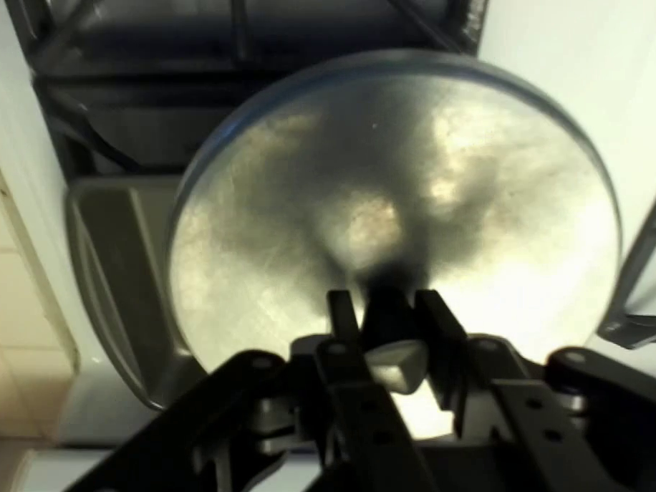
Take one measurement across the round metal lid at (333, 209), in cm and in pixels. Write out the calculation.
Physical size ≈ 12.8 cm
Edges: (174, 214), (614, 201)
Size in the image = √((614 − 174)² + (214 − 201)²) = 440 px
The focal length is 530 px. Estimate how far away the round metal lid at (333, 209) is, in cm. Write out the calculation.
Distance = focal length × physical size / size in the image = 530 × 12.8 / 440 = 15.4 cm
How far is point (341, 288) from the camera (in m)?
0.17
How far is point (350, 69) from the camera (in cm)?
13.5
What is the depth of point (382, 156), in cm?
14.4
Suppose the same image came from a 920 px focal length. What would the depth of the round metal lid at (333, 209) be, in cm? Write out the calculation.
Distance = focal length × physical size / size in the image = 920 × 12.8 / 440 = 26.8 cm
